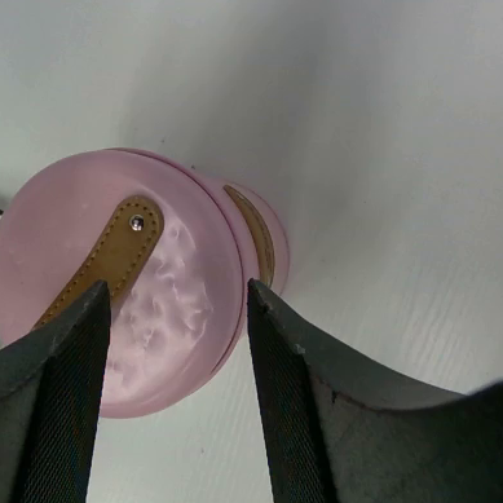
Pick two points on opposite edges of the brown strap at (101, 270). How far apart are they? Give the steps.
Real size ≈ 2.1 cm
Edges: (85, 259), (128, 289)
Apparent size = √((128 - 85)² + (289 - 259)²) = 52 px
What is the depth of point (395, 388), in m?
0.071
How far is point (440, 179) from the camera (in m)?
0.297
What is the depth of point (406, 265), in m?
0.304
